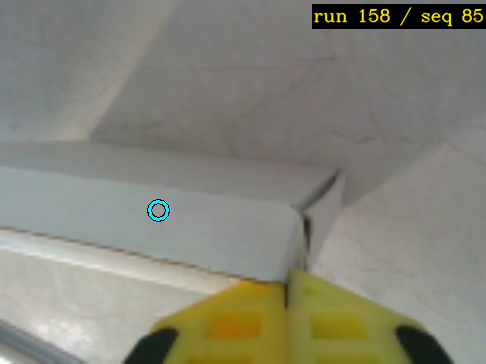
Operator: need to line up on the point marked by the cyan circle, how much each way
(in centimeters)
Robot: left: 3.9 centimetres, then up: 0.9 centimetres
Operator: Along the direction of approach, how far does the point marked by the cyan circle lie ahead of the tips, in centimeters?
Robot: about 2.3 centimetres
